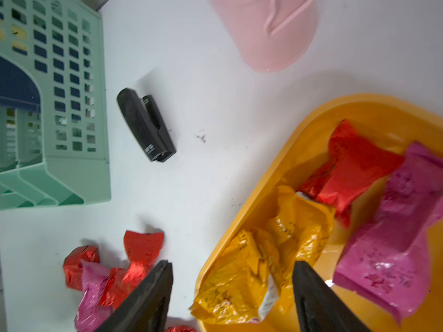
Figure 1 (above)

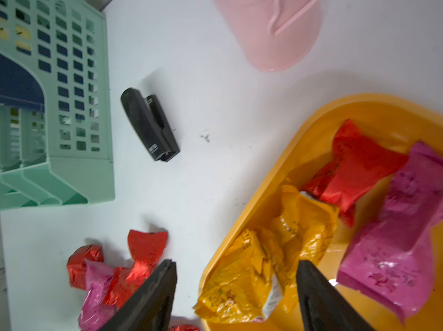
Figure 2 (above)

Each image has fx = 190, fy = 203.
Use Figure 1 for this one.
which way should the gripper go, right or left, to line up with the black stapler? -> left
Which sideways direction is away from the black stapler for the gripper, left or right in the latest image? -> right
